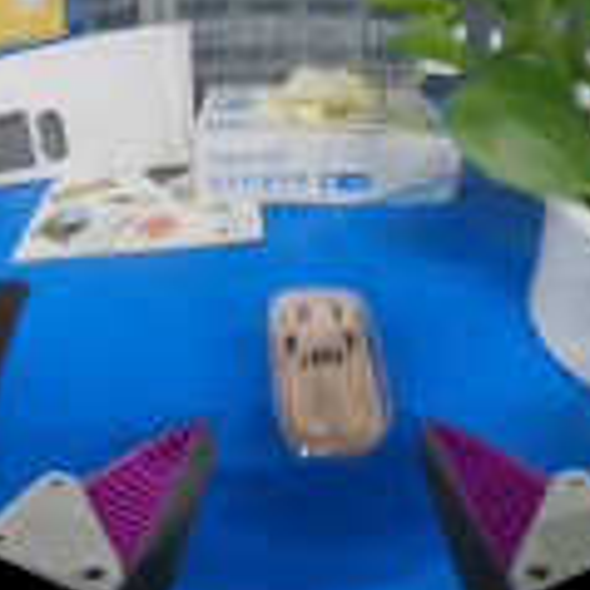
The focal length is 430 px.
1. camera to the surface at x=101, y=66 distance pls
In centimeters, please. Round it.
32 cm
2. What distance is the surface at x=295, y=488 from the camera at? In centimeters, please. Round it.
19 cm
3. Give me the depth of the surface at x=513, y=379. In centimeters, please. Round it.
23 cm
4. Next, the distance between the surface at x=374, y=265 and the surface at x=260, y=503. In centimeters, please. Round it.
18 cm
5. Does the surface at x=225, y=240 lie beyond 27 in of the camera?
no
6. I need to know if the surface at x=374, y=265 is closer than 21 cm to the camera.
no
